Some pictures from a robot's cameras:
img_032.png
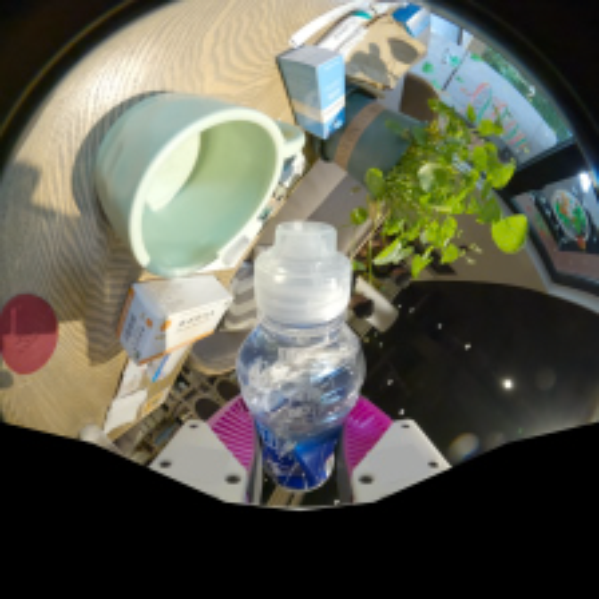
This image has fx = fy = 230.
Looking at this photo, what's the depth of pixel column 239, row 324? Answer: 118cm
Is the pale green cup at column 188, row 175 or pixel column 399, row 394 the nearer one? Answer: The pale green cup at column 188, row 175
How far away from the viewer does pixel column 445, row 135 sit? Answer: 19cm
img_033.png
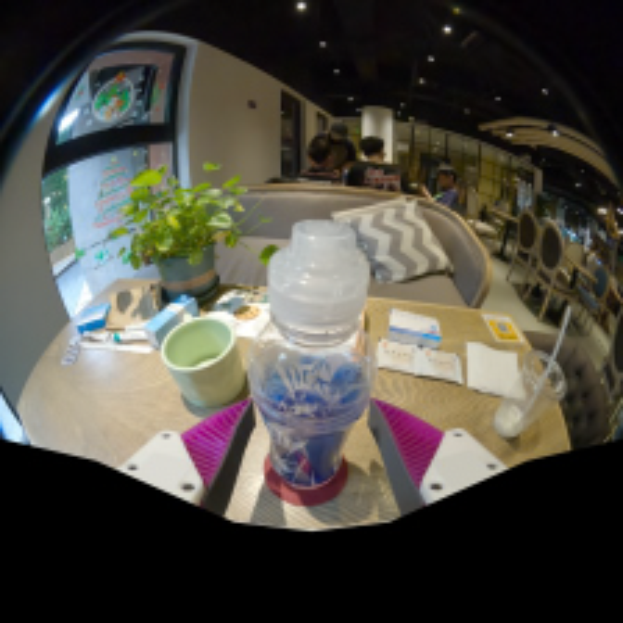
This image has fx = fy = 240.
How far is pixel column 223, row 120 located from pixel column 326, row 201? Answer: 146cm
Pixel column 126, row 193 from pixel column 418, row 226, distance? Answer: 172cm
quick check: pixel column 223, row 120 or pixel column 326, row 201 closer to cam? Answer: Pixel column 326, row 201
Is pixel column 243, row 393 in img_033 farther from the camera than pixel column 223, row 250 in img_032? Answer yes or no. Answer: Yes
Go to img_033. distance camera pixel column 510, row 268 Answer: 262cm
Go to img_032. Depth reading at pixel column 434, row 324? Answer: 343cm
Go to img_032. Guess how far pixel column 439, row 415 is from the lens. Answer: 232cm
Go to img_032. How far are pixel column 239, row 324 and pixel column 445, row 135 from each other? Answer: 116cm
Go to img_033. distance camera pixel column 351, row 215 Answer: 119cm
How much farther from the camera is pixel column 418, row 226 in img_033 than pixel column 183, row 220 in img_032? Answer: 93cm
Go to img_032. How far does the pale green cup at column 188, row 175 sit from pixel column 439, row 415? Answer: 329cm
